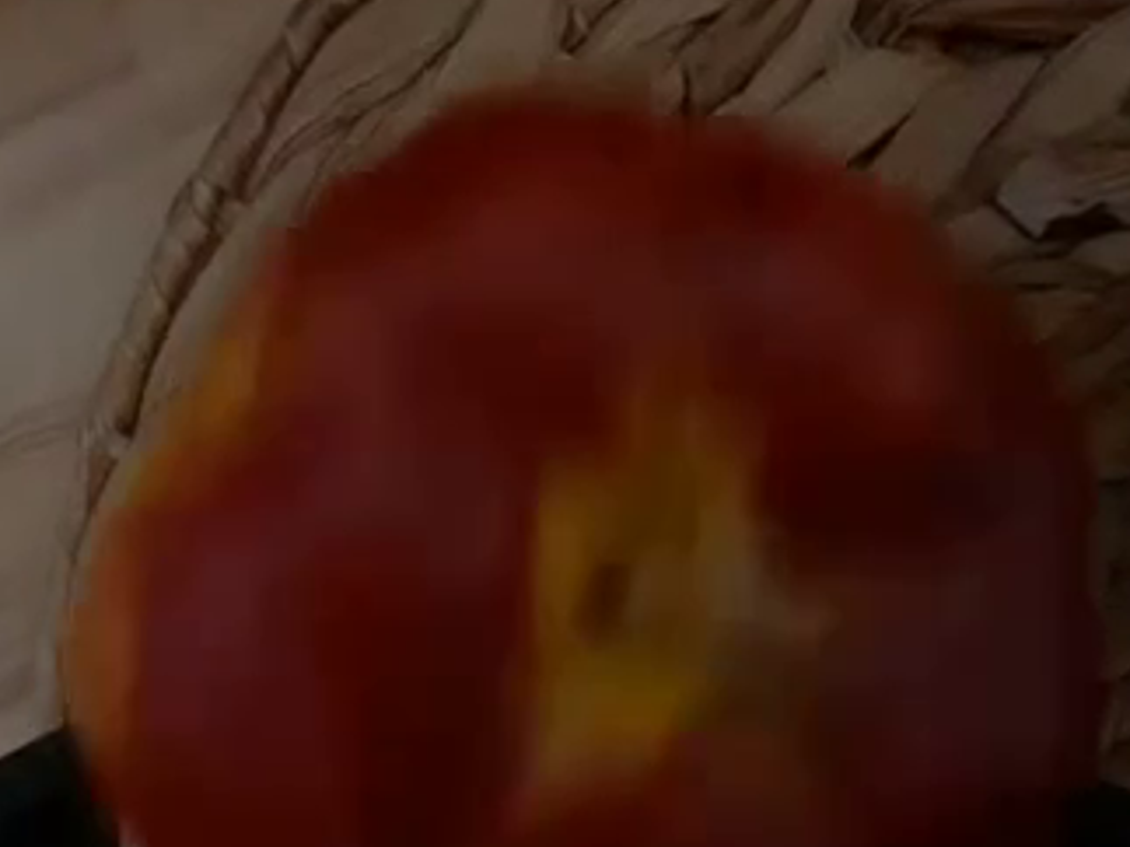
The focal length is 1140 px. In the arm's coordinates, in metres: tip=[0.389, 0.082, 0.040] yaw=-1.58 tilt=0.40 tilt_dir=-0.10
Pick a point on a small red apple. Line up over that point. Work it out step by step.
Small red apple: at (603, 579)
Where the gripper would land: (539, 785)
Gap right in the image ≈ -0.001 m
Gap up in the image ≈ 0.017 m
Image right, in the arm's axes = (cos(yaw), sin(yaw)) = (cos(-1.58), sin(-1.58)) = (-0.009, -1.000)
Image up, in the arm's axes = (-sin(yaw), cos(yaw)) = (1.000, -0.009)
Move = gap right × image right + gap up × image up = -0.001 × (-0.009, -1.000) + 0.017 × (1.000, -0.009) = (0.017, 0.001) m
Goal = tip + move = (0.389, 0.082) + (0.017, 0.001) = (0.406, 0.083) m
Length of the move = √(0.017² + 0.001²) = 0.017 m
Already lined up (within 0.02 m)? 0.017 < 0.02, so yes
